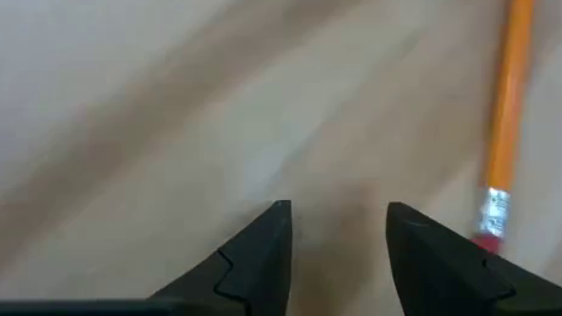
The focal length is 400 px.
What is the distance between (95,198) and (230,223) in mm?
33

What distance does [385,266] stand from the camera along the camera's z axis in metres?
0.11

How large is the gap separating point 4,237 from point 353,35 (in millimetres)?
105

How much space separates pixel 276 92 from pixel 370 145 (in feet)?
0.10

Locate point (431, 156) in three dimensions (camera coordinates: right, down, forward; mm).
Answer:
(47, 0, 120)

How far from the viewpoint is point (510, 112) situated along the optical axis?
12.6 centimetres

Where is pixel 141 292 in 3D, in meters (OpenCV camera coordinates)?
(-0.034, 0.033, 0.098)

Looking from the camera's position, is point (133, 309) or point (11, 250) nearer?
point (133, 309)

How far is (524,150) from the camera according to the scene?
128mm

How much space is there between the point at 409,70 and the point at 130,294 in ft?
0.33

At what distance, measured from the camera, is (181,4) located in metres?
0.11

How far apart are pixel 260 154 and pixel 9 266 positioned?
0.06 metres

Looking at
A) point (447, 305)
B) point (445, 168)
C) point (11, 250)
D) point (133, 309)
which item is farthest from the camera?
point (445, 168)

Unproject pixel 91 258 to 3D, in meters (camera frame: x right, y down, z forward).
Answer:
(-0.045, 0.024, 0.097)

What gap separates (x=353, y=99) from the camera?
117 millimetres

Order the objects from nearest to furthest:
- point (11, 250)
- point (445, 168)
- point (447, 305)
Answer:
1. point (447, 305)
2. point (11, 250)
3. point (445, 168)

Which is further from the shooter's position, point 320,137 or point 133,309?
point 320,137

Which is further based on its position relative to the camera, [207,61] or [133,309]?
[207,61]

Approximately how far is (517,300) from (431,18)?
0.324 ft

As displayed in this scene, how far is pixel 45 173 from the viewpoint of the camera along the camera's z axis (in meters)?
0.10

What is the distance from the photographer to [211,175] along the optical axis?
10.6 cm

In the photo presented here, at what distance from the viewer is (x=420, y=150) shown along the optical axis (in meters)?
0.12

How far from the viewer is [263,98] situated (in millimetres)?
111
